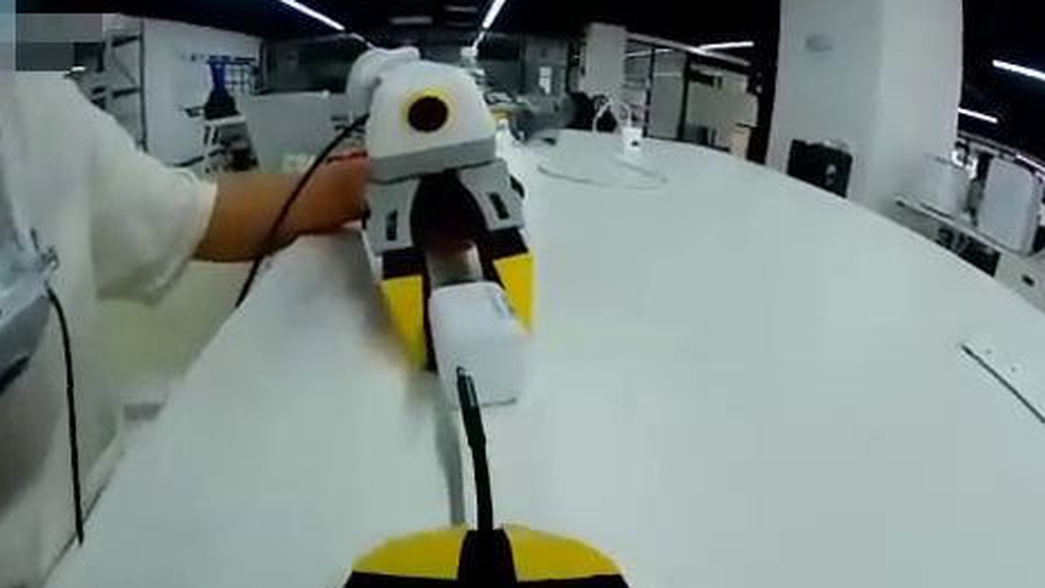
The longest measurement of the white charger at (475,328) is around 5 centimetres.
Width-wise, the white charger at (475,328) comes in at 4 centimetres.
